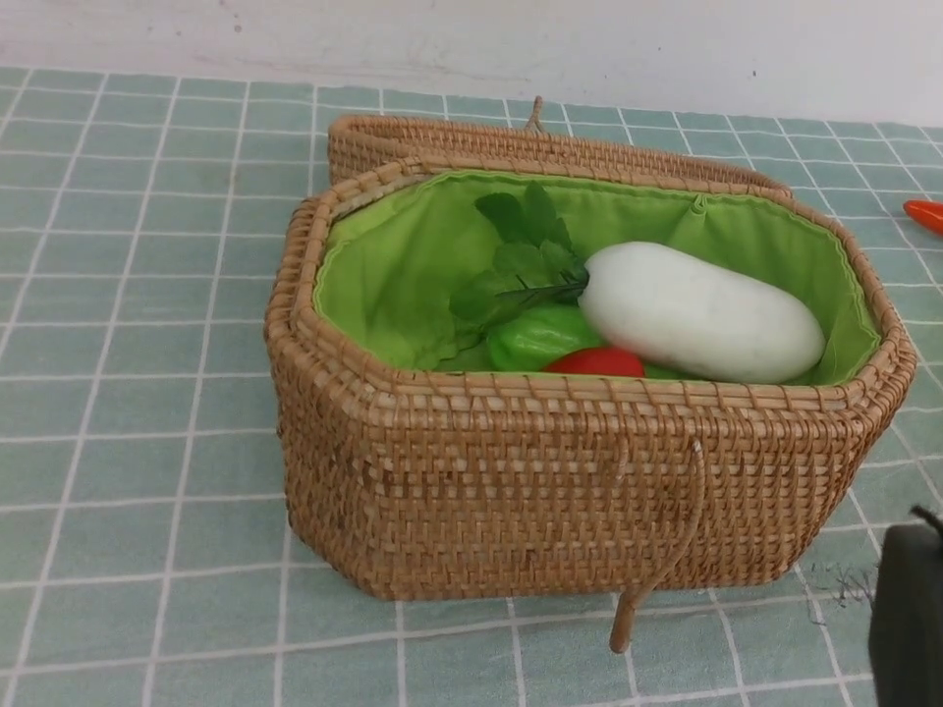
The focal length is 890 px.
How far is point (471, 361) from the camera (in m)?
0.442
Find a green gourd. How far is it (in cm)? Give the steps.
Location: (536, 336)
Edges: (489, 357), (585, 321)
Size in pixels = √((585 − 489)² + (357 − 321)²) = 103 px
Real size ≈ 4.9 cm
Depth = focal length × real size / size in pixels = 890 × 4.9 / 103 = 42.3 cm
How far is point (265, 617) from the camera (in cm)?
38.2
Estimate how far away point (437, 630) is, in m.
0.392
